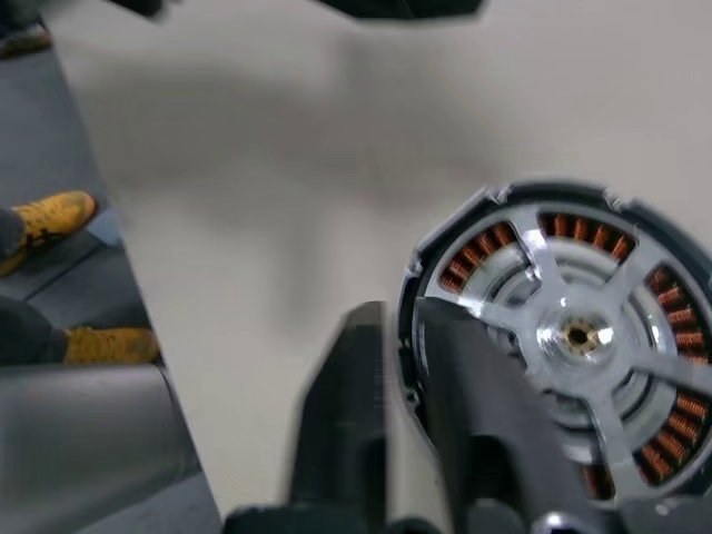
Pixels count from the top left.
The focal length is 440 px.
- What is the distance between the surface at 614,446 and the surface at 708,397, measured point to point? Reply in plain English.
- Roughly 2.3 cm.
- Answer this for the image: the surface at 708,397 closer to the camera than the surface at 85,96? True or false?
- True
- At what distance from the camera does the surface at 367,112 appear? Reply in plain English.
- Looks like 17.8 cm.
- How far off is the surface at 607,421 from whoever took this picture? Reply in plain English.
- It's roughly 9.3 cm from the lens.
